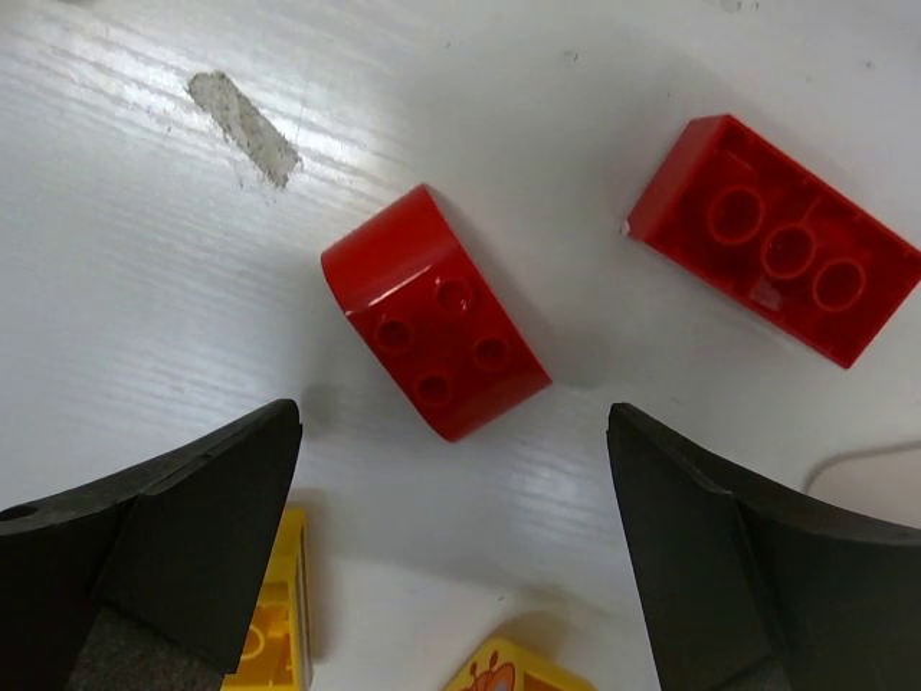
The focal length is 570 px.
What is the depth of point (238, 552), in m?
0.112
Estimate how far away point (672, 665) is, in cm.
10.0
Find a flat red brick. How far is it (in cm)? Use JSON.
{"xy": [777, 239], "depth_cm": 13.1}
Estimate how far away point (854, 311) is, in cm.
13.6
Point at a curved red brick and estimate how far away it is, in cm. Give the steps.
Position in the image: (432, 331)
Edges: (366, 221), (494, 418)
Apparent size = √((494 − 366)² + (418 − 221)²) = 235 px
True size ≈ 5.9 cm
Distance = focal length × true size ÷ apparent size = 570 × 5.9 ÷ 235 = 14.3 cm
